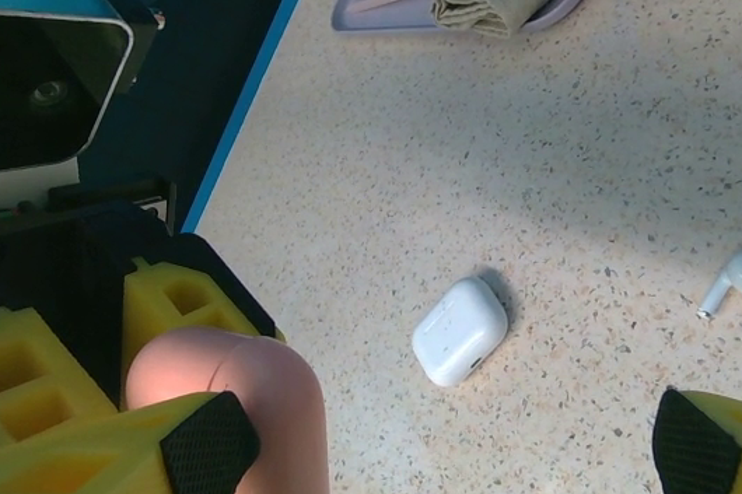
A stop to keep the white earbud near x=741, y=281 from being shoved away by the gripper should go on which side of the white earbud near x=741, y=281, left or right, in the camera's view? Right
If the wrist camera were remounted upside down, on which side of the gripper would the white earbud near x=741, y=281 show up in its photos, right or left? Left
